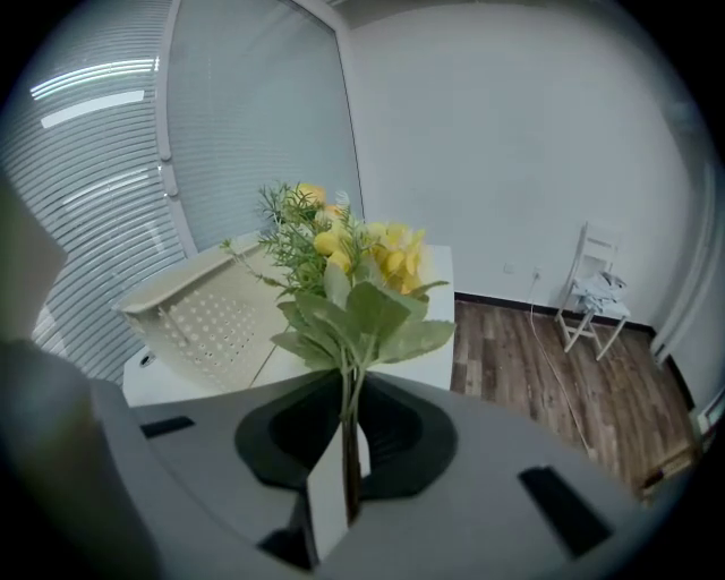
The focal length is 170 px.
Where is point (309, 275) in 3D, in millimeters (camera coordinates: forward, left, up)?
(113, 32, 9)

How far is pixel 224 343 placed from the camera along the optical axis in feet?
0.49

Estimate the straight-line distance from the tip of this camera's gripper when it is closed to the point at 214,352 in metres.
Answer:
0.14

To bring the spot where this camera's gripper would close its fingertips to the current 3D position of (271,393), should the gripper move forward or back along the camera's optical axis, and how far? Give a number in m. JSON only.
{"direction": "back", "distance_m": 0.039}

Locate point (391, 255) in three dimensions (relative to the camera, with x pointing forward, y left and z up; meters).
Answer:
(0.111, -0.023, 0.023)

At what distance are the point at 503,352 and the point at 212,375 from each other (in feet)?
4.37

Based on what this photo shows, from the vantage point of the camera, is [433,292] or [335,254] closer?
[335,254]

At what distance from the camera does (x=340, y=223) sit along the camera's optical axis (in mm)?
115

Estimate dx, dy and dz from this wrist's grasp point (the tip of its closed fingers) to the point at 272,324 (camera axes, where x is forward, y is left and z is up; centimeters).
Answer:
(12.5, 11.6, 0.2)

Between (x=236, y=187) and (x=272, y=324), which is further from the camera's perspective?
(x=236, y=187)

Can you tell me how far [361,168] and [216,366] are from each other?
130.9cm

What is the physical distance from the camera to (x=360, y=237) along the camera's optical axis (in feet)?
0.37

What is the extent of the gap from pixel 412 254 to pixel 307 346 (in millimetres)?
94

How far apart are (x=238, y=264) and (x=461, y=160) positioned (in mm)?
1360

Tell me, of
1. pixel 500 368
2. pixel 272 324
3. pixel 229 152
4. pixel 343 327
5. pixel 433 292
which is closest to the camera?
pixel 343 327

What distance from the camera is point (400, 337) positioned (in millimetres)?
96

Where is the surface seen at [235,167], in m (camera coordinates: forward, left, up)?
(0.425, 0.407, 0.410)

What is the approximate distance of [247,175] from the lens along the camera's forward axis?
471mm

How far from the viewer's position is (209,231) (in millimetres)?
411

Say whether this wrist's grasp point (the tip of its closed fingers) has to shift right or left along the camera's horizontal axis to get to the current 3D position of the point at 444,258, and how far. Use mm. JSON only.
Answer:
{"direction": "right", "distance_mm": 246}

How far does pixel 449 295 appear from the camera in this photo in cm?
29.3

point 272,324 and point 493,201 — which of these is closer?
point 272,324

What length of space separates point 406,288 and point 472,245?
4.441 feet

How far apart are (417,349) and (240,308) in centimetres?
18.6

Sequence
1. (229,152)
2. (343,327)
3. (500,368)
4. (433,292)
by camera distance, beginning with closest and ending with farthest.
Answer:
(343,327) → (433,292) → (229,152) → (500,368)

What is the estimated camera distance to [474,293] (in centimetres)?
130.2

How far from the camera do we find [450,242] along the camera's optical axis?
3.844 ft
